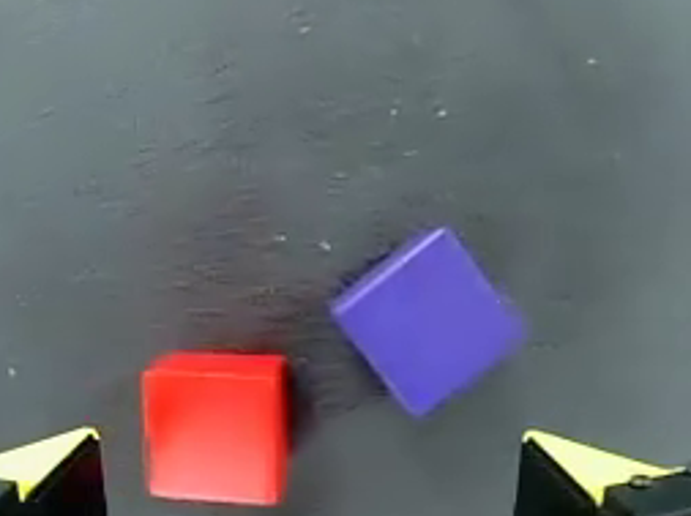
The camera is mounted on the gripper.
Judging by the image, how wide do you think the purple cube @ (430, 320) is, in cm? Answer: 3.1 centimeters.
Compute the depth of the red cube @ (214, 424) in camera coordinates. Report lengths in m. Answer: 0.121 meters.
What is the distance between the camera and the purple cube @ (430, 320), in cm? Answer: 11.9 centimeters.
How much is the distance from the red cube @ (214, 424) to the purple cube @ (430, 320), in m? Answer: 0.052 meters.
